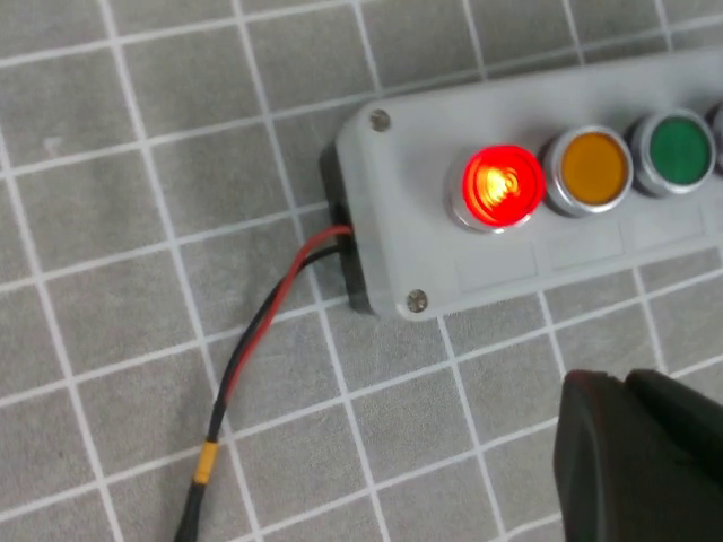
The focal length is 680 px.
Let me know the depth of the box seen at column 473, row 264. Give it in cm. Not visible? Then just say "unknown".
21.6 centimetres.
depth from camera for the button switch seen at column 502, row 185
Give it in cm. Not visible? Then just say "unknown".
21.3 centimetres.
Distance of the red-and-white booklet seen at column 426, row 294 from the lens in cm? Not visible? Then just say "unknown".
unknown
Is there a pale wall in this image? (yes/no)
No.
